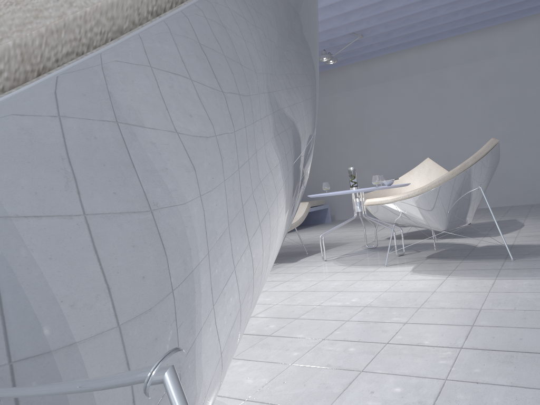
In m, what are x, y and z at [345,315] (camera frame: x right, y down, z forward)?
(0.34, 0.51, 2.11)

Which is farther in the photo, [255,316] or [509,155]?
[509,155]

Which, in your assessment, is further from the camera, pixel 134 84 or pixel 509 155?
pixel 509 155

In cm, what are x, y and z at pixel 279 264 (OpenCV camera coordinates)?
(8, 51, 385)

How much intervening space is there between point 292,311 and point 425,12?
4.74 metres

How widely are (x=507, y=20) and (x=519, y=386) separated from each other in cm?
619

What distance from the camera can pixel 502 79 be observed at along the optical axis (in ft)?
21.7

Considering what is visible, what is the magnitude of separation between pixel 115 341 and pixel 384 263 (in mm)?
3158

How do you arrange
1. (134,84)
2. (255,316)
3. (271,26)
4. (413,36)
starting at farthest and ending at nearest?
(413,36) > (255,316) > (271,26) > (134,84)

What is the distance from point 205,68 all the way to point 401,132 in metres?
7.55

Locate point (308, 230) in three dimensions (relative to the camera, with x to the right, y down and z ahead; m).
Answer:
(0.56, 0.40, 6.78)

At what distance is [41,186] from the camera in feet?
0.61

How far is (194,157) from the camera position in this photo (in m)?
0.25

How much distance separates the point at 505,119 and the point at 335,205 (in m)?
2.93

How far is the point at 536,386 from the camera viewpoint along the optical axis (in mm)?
1215

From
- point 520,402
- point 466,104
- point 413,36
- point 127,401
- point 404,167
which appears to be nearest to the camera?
point 127,401

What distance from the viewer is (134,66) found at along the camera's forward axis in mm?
196

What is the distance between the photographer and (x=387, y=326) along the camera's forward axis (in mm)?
1864

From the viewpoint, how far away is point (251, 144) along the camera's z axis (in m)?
0.30

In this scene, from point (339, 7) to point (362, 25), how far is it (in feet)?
2.30

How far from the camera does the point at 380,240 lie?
4.57m

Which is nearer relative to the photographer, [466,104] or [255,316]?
[255,316]

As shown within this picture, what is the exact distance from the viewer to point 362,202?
3.75 metres
